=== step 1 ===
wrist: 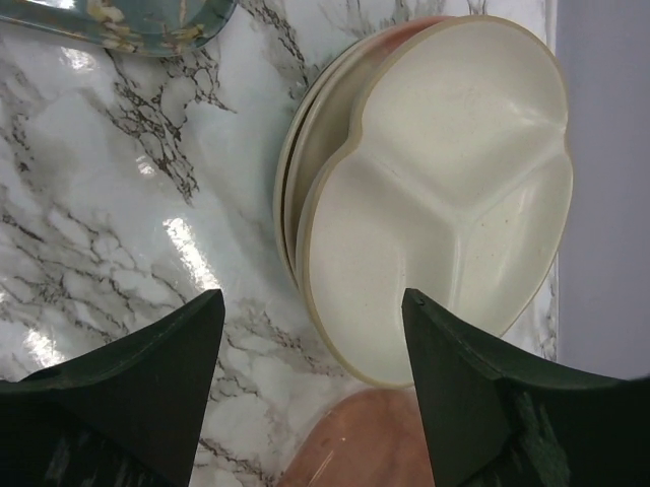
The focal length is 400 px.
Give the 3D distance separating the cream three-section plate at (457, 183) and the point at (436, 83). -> 60mm
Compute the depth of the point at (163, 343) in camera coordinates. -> 97mm
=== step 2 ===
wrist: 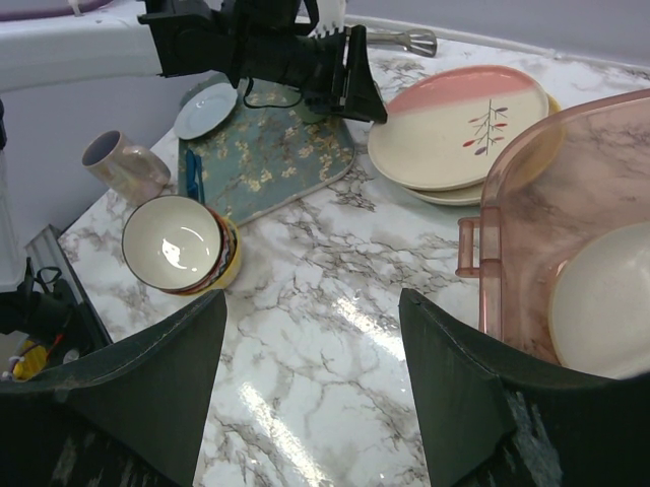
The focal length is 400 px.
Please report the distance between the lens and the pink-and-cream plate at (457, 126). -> 503mm
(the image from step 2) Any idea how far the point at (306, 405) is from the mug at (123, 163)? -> 501mm
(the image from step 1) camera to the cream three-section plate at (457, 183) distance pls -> 239mm
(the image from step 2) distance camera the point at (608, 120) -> 293mm
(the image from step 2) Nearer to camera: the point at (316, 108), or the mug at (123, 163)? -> the point at (316, 108)
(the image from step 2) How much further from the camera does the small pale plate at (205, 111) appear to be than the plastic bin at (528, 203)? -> 347mm
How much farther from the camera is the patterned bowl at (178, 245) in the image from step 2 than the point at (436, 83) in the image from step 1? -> 263mm
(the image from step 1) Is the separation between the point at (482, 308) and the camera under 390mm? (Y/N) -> Y
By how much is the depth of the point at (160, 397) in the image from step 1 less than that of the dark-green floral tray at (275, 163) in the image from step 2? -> 545mm
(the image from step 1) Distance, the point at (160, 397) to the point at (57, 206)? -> 148mm
